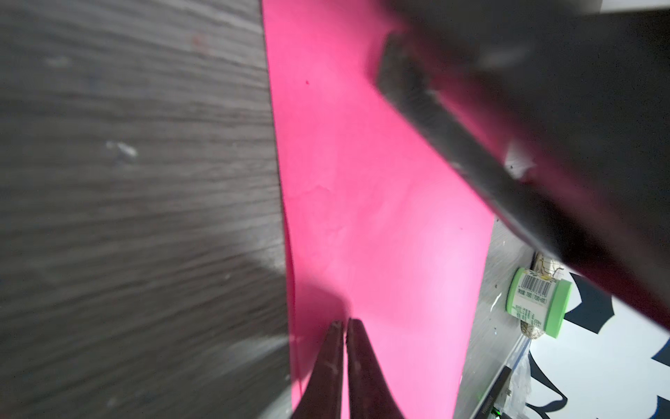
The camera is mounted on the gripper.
Operator: So how far away from us is the spot at (296, 206) in this picture?
Robot: It's about 72 mm away.
Operator: the green-capped jar at (536, 301) or the spot at (568, 337) nearer to camera
Robot: Pretty sure it's the green-capped jar at (536, 301).
Operator: what's the real distance the green-capped jar at (536, 301) to the spot at (161, 303)
Robot: Best guess: 380 mm.
Operator: Which one is more in the foreground, the spot at (266, 396) or the spot at (161, 303)?
Robot: The spot at (161, 303) sits closer.
